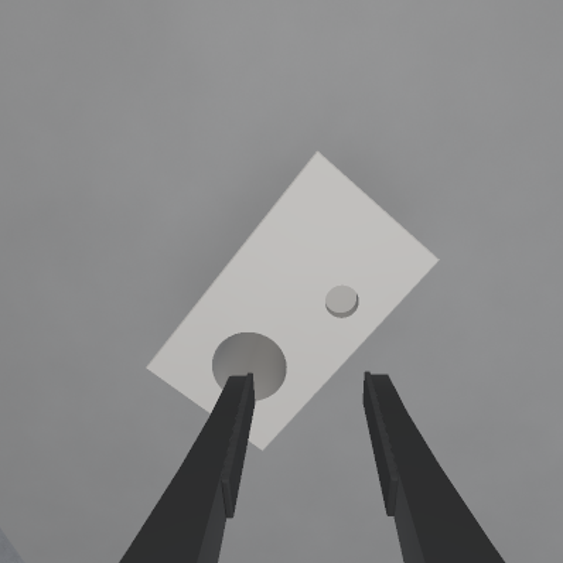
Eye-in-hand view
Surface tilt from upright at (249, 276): 90 deg
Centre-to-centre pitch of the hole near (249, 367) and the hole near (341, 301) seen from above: 1.6 inches
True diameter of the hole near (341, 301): 0.5 inches
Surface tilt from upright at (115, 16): 90 deg
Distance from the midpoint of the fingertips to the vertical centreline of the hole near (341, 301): 0.9 inches
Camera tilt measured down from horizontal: 77 deg
